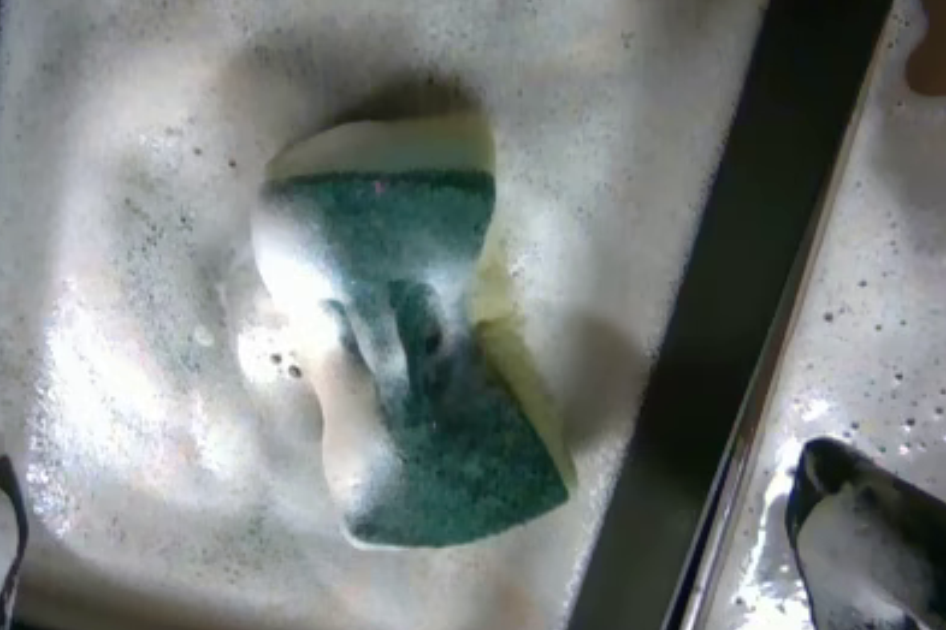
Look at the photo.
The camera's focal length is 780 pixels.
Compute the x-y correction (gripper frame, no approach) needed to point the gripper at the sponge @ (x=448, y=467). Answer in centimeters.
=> Move the gripper 0.9cm right and 5.0cm down.
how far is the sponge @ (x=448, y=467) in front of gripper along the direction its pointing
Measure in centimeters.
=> 5.6cm from the fingertips.
